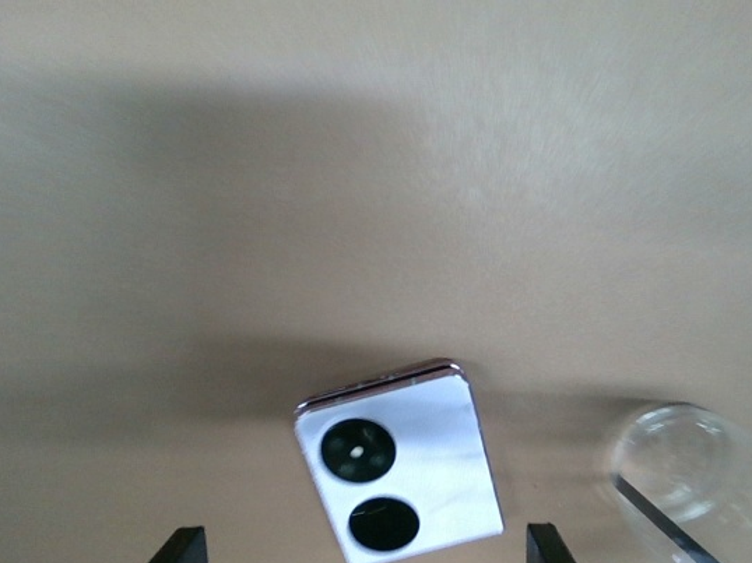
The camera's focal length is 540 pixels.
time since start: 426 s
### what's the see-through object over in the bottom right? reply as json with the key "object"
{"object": "clear glass or jar"}

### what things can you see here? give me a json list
["folding phone", "clear glass or jar", "dark thin strip", "gripper fingers", "beige surface"]

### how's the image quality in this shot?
it's a bit soft and grainy, with dim light and blurry shadows.

### How far does the phone located at (x=397, y=479) sit to either side of the jaws? [m] Digits only. Count left as positive.
-0.009

### What advance is still needed to bring the fingertips level with the phone located at (x=397, y=479)? [m] Digits only.
0.068

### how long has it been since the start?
426 seconds

